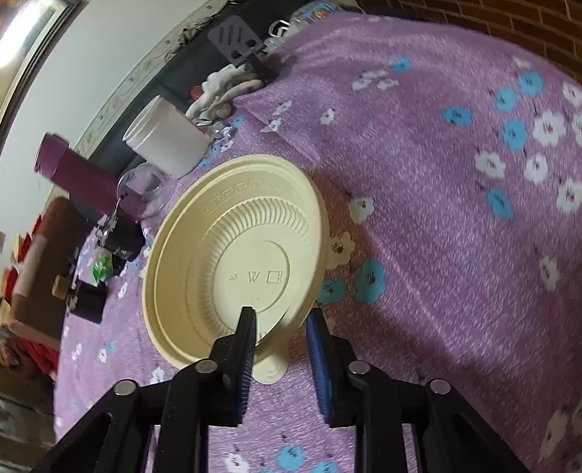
The cream bowl @ (x=234, y=258): less than 30 cm from camera?
A: Yes B: No
A
From where the camera sits, does pixel (x=234, y=440) lie nearer than pixel (x=475, y=265)?
A: No B: Yes
A
Has pixel (x=167, y=103) got more than 60 cm of space between it and the camera?
A: Yes B: No
B
